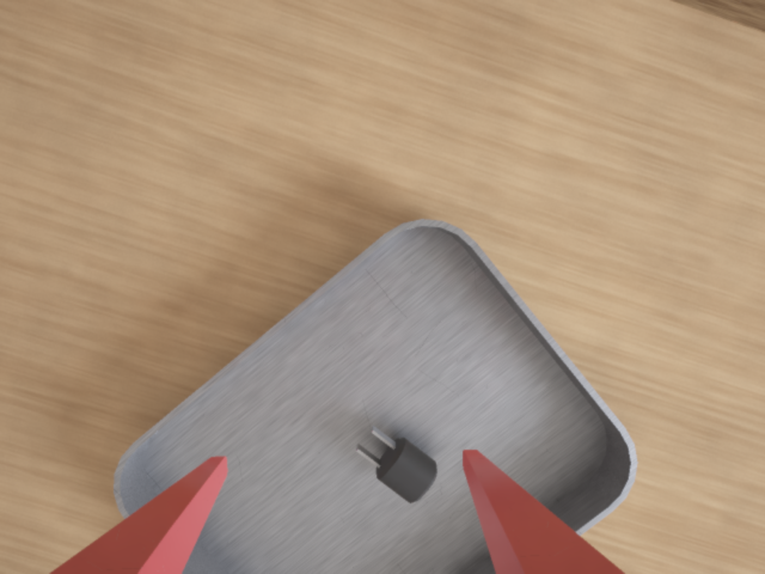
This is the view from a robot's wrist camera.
Question: Find the gripper-frame vertical offset from the pointing axis to the plug.
Answer: Aligning the fingers with the plug, as seen in the wrist camera, takes a vertical move of 3.9 centimeters down.

Question: How far forward along the approach axis does the plug sit relative to the gripper's fingertips?
Answer: Along where the gripper points, the separation between its tips and the plug is 6.4 centimeters.

Question: Would lining up on the tray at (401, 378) mean heading right?
Answer: Yes.

Question: What is the fingertip distance to the point at (350, 520)?
Answer: The distance from the fingertips to the point at (350, 520) is 11.7 centimeters.

Question: How much more must the gripper move forward for its fingers to be level with the tray?
Answer: Along the gripper's pointing direction, the tray lies ahead of the fingertips by 8.7 centimeters.

Question: side-to-side offset of the point at (472, 366) from fingertips
Answer: The side-to-side move that centers the gripper on the point at (472, 366) is 6.4 centimeters right.

Question: quick check: the plug left or right of the tool tip
Answer: In the photo, the plug is found to the right of the gripper.

